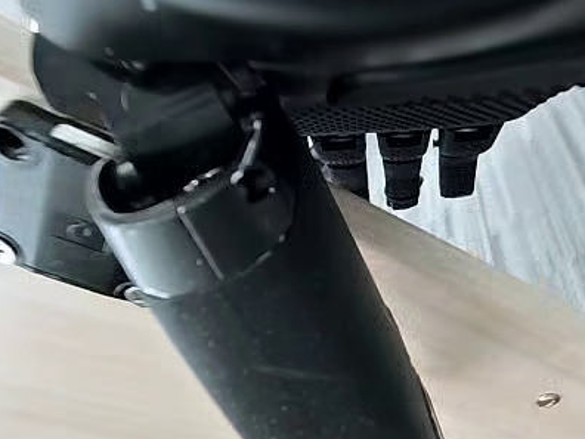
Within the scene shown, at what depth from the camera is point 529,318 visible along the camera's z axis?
0.115m

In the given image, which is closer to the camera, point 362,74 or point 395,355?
point 362,74

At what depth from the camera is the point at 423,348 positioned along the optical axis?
12.4cm

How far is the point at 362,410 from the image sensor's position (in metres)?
0.072

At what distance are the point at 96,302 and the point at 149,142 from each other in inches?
3.11

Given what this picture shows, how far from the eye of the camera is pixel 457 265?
10.9 cm

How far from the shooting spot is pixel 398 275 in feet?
0.366

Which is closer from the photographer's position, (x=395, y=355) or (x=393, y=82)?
(x=393, y=82)

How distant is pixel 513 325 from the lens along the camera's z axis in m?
0.117

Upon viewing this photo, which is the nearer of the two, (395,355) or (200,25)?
(200,25)

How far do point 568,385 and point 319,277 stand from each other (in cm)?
11.0

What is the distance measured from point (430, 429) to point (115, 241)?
6.9 centimetres

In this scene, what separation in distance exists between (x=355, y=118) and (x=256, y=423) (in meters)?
0.052

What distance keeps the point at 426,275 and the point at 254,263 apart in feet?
0.211

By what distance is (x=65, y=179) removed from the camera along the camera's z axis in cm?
8.2

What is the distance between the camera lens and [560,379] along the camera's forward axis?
0.126 m

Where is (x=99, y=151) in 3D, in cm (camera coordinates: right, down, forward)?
(-3.0, -1.1, 7.7)

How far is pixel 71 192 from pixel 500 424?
0.472ft

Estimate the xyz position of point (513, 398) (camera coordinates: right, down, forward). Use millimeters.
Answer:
(71, 57, 133)

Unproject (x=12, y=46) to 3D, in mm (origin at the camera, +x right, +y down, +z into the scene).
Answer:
(-51, -32, 92)

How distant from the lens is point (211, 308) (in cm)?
6.3
